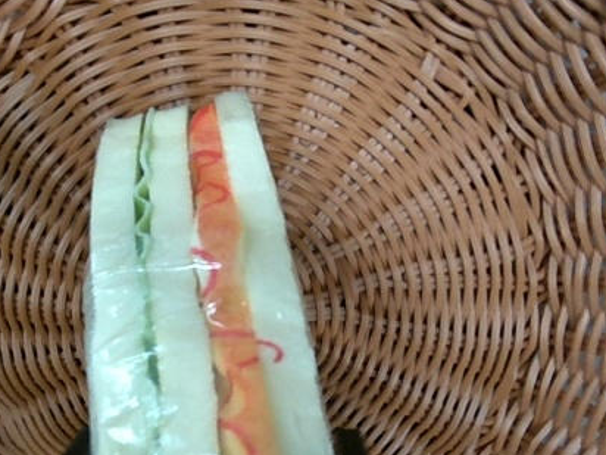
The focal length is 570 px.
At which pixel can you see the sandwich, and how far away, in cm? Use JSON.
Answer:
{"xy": [205, 379], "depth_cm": 11.9}

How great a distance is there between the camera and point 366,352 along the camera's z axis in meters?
0.207

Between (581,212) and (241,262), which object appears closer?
(241,262)

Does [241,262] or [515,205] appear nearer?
[241,262]

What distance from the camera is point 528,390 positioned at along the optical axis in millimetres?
212

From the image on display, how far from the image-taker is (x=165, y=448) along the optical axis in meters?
0.110

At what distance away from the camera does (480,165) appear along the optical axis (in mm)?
199

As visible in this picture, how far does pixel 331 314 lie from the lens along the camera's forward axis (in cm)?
20.4

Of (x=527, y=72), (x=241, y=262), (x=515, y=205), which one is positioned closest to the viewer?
(x=241, y=262)

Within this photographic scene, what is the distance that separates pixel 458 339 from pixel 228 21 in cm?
13.5

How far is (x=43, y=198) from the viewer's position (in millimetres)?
190

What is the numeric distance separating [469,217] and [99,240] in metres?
0.125

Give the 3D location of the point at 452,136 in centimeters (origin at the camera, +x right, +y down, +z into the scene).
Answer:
(5.0, -3.0, 19.8)

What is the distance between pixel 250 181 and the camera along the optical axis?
0.518 feet

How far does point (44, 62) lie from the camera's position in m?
0.187

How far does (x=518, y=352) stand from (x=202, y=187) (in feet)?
0.434

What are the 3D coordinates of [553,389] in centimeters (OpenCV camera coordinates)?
(8.9, 5.8, 20.5)

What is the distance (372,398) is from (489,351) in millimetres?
46
